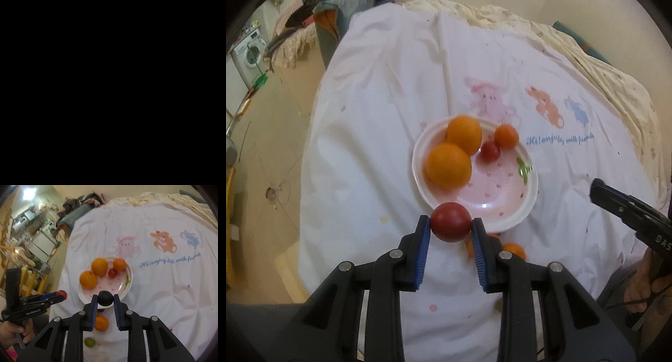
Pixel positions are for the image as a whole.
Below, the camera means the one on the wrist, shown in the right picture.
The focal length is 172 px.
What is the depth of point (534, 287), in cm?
6.2
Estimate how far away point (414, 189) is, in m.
0.218
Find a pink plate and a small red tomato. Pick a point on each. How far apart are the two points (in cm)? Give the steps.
Pink plate: at (505, 192), depth ≈ 26.3 cm
Small red tomato: at (488, 151), depth ≈ 26.6 cm
Offset in the image plane ≈ 6.9 cm
Depth offset = 26.6 - 26.3 = 0.3 cm
Straight-line distance = √(offset in the image plane² + depth offset²) = √(6.9² + 0.3²) = 6.9 cm
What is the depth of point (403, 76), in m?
0.299
